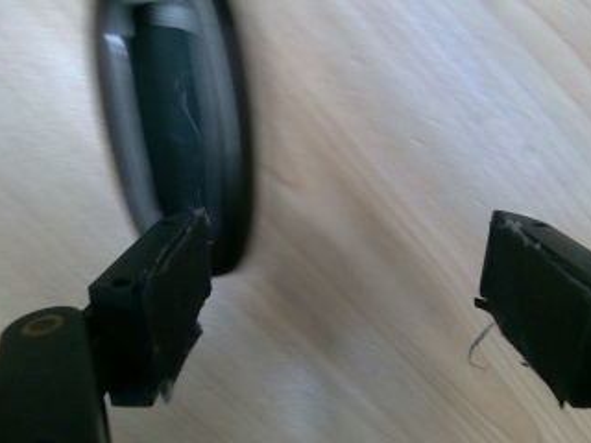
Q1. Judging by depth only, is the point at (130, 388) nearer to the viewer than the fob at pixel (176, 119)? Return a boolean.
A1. True

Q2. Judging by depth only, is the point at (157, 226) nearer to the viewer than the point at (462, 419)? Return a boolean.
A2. True

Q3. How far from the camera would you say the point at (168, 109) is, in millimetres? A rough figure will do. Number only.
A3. 114

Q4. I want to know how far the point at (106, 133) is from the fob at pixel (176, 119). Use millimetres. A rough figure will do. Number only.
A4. 26

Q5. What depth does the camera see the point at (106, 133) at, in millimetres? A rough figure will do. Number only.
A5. 124

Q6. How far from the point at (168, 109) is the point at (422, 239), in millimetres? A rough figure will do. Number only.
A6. 88

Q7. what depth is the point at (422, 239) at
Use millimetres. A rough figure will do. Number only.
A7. 133

